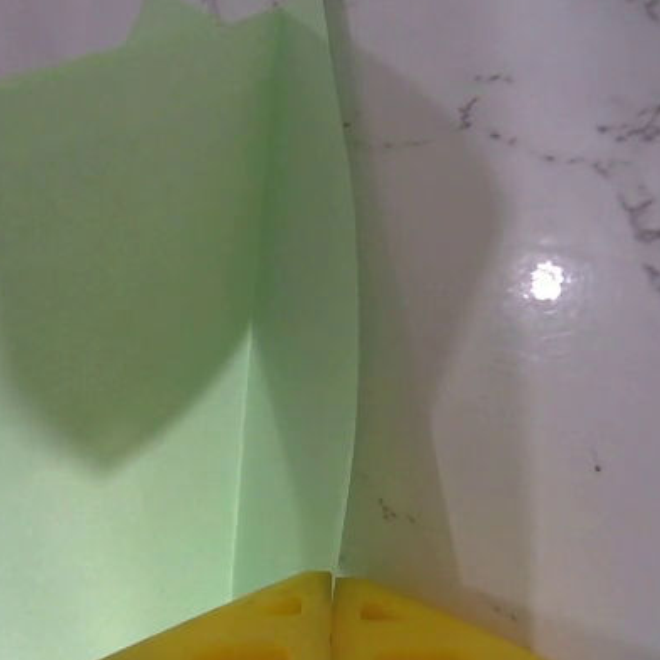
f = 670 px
Query: how far ahead along the gripper direction is the light green paper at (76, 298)
Give it in m.
Result: 0.017 metres.
Query: What lateral correction lines the TCP up with the light green paper?
A: 0.036 metres left
B: 0.036 metres right
Result: A
Query: how about the light green paper, up or down from the gripper's centerline in the gripper cam?
A: down
B: up
Result: B
